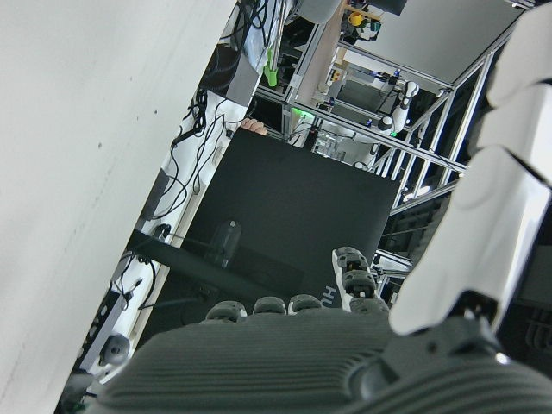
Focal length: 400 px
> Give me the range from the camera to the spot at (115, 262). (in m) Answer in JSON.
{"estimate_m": 0.50}
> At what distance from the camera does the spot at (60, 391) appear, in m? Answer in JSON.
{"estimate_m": 0.49}
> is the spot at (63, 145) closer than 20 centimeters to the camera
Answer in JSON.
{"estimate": false}
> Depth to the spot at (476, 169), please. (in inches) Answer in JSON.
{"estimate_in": 3}
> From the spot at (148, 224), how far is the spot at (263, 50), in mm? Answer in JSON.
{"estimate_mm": 432}
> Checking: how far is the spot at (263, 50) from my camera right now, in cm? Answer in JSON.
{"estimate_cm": 85}
